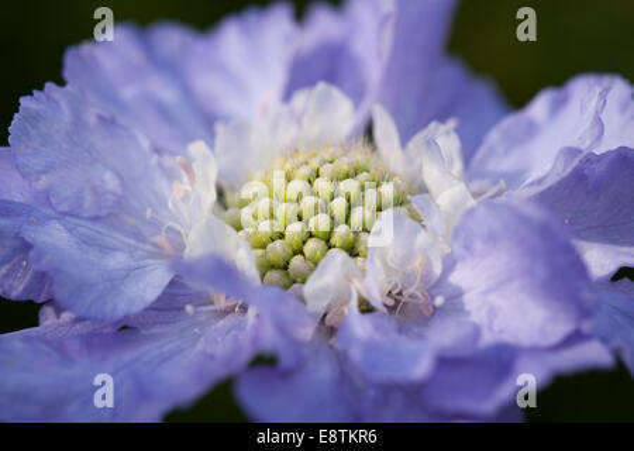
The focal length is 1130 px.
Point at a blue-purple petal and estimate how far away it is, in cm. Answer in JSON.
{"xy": [520, 274], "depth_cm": 9.7}
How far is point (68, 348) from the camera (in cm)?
10.6
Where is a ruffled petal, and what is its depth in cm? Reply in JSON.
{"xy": [503, 375], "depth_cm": 9.6}
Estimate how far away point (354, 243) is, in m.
0.115
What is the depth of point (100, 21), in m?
0.137
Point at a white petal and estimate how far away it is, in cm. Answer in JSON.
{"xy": [403, 257], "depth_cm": 10.7}
